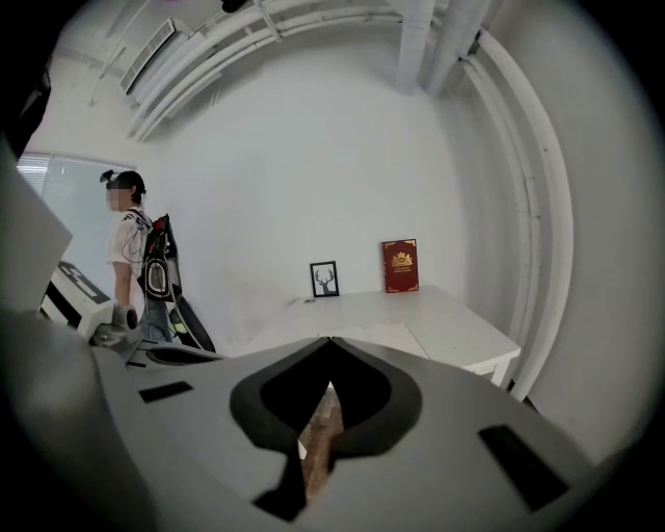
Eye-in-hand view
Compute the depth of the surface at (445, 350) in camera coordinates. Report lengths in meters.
Around 0.31 m.
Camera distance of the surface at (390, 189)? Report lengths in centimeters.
About 78 cm from the camera.
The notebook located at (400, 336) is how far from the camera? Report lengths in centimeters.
About 42 cm from the camera.
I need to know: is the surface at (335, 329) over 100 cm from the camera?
No
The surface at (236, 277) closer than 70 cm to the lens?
No
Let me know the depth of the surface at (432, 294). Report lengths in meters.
I'd say 0.67 m.
